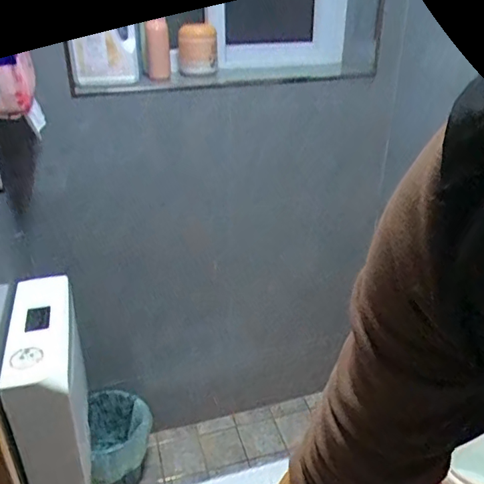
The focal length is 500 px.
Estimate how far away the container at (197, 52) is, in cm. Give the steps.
Opposite edges: (197, 23), (197, 76)
True span ~ 16.1 cm
Span in pixels = 76 - 23 = 53 px
Distance = focal length * true span / span in pixels = 500 * 16.1 / 53 = 151.9 cm
